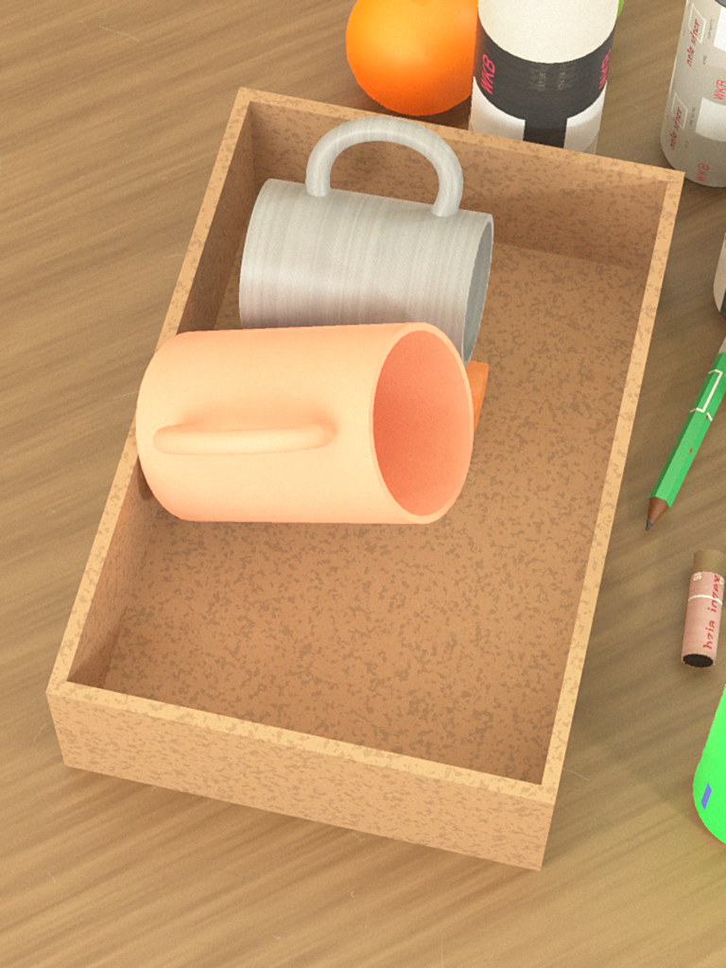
Q: Give the 3D distance separating the surface at (636, 280) and the surface at (99, 583). (in inches)
A: My estimate is 12.0 inches.
Q: Camera-to-battery at (704, 608) range (inches)?
A: Its depth is about 40.4 inches.
Q: Say how far the mug at (307, 424) is from the battery at (704, 608). (in inches)
A: About 8.2 inches, straight-line.
Q: Find the depth of the mug at (307, 424). (in inches)
A: Roughly 36.5 inches from the viewpoint.
Q: What's the as-the-crow-flies distance from the surface at (541, 561) to the surface at (335, 810) (inches)?
A: approx 5.9 inches
Q: Give the 3D distance separating the surface at (581, 648) and the surface at (156, 491). (in inches)
A: Approximately 7.3 inches.
